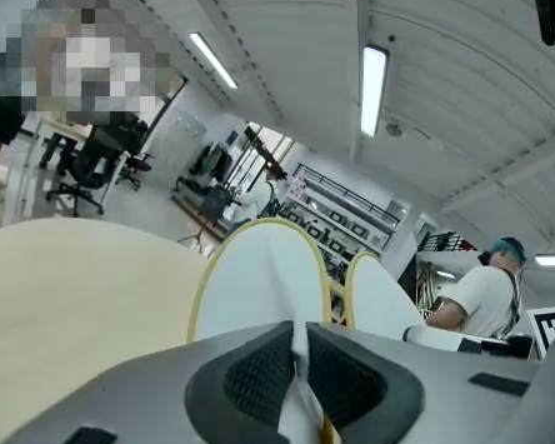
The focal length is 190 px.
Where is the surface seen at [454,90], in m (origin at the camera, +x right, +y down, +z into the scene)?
(1.573, -1.252, 1.094)

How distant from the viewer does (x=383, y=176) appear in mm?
3318

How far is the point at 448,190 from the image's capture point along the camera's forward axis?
2.382 metres

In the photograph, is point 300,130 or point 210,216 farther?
point 300,130

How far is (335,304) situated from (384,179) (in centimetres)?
262.9

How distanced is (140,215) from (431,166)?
4.399m

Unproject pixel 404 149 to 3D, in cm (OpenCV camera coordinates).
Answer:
(190.9, -114.3, 241.9)

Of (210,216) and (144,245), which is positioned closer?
(144,245)

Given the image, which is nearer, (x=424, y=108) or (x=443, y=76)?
(x=443, y=76)

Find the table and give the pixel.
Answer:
[48,299]

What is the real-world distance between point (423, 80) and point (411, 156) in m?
1.409

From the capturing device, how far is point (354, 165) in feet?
11.702

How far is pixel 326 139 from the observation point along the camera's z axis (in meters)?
3.802

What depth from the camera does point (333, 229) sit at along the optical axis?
3.195m

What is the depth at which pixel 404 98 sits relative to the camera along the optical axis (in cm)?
163.2

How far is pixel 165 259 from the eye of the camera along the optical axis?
65.8cm

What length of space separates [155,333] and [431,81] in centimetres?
248.4

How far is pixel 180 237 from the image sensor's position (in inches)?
108.55
